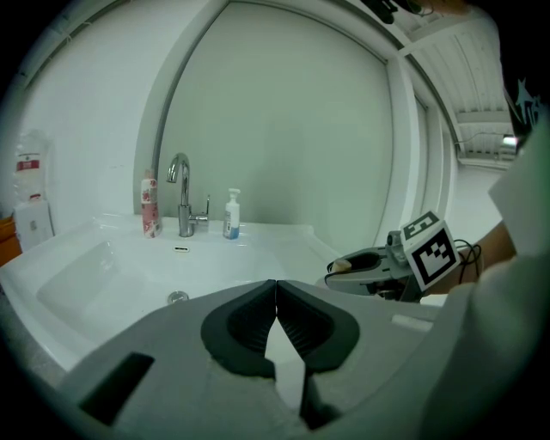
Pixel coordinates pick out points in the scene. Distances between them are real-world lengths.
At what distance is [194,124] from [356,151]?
933 mm

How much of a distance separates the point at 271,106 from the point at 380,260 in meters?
0.752

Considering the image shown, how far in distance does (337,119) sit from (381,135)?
0.465 metres

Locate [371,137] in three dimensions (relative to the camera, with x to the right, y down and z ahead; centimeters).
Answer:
(68.7, -57.8, 71.4)

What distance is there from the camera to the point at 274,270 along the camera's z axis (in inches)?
15.75

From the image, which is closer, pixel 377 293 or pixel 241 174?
pixel 377 293

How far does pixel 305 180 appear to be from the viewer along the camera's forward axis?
66.8cm

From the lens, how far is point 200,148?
50.9 cm

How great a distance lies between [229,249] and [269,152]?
0.479 meters

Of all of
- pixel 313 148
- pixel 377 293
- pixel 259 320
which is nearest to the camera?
pixel 259 320

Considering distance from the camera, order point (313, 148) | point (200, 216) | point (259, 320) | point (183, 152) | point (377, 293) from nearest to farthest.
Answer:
point (259, 320), point (377, 293), point (200, 216), point (183, 152), point (313, 148)

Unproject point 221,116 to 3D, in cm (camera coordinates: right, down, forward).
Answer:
(-25.7, -48.3, 49.3)

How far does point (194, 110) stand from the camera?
0.451 m

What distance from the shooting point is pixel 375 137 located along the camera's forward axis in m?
0.722

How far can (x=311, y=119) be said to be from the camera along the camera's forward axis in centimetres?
59.5

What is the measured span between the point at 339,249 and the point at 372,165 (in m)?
0.656

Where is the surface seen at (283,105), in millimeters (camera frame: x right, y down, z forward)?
(38, -586, 544)

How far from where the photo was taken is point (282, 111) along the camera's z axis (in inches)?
21.73

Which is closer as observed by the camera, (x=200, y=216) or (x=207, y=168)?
(x=200, y=216)

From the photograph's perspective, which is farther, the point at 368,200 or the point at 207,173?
the point at 368,200

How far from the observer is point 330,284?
184 mm

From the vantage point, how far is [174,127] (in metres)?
0.446

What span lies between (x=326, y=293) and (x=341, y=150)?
0.839m
